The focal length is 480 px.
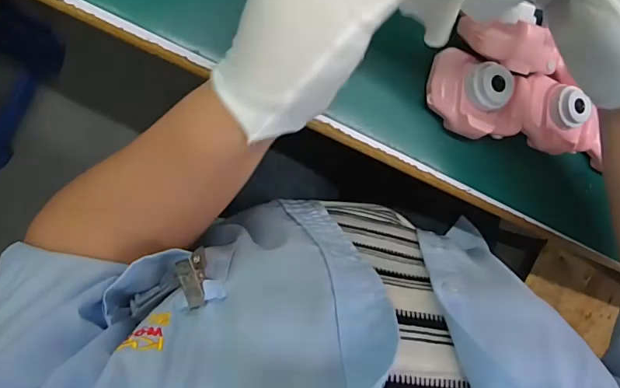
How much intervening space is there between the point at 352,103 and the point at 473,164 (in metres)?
0.111

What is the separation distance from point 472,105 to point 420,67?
0.051 meters

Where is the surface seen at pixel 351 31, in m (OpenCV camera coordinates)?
(0.017, -0.065, 0.184)

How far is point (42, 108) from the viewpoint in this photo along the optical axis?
97.5 centimetres

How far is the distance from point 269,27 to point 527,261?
0.692 meters

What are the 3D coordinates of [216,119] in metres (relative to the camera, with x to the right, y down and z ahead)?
(-0.046, -0.036, 0.231)

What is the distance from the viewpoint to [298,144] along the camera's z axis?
0.570 meters

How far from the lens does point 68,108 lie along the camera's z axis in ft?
3.483

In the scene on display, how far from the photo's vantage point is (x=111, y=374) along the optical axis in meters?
0.180

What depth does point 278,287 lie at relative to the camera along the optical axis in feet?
0.764

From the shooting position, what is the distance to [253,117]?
213 millimetres

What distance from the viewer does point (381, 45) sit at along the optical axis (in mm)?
343

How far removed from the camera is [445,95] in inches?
13.35

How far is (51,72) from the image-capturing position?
93.0 centimetres

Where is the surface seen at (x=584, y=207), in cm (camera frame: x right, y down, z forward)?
(25.6, 2.1, 39.6)
